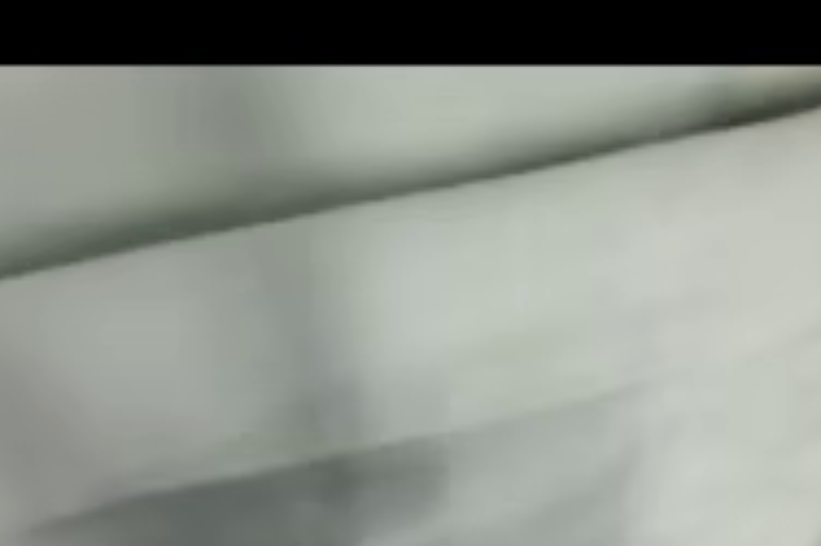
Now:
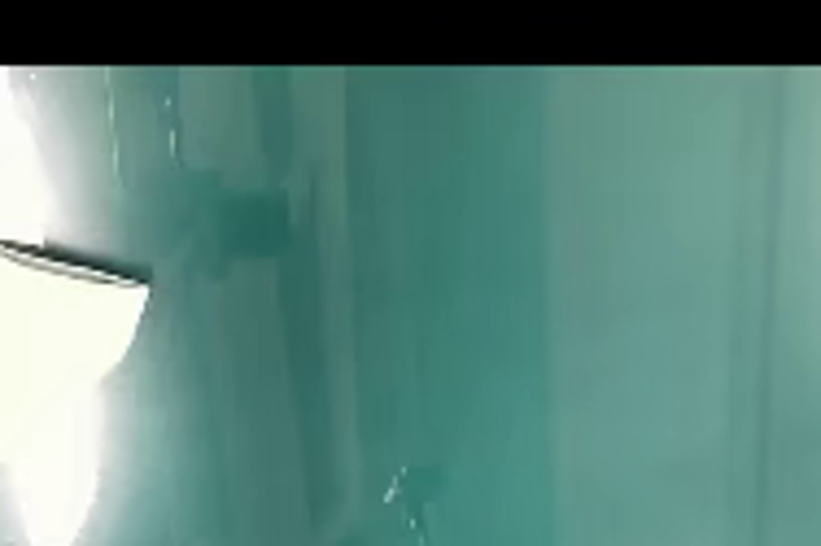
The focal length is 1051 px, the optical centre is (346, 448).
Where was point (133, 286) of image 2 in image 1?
out of view
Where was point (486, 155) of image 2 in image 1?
out of view
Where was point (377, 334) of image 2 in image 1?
out of view
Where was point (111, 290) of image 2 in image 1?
out of view
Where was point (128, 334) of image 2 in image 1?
out of view
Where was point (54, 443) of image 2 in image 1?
out of view
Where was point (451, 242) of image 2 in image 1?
out of view
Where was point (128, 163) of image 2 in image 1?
out of view
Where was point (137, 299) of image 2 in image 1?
out of view
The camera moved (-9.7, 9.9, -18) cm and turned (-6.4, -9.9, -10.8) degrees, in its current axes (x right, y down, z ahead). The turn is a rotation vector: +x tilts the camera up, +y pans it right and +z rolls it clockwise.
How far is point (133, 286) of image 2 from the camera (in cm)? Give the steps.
In image 1: out of view, so can't triangulate
Estimated depth ≈ 33.2 cm
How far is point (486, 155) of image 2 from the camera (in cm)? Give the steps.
In image 1: out of view, so can't triangulate
Estimated depth ≈ 33.8 cm
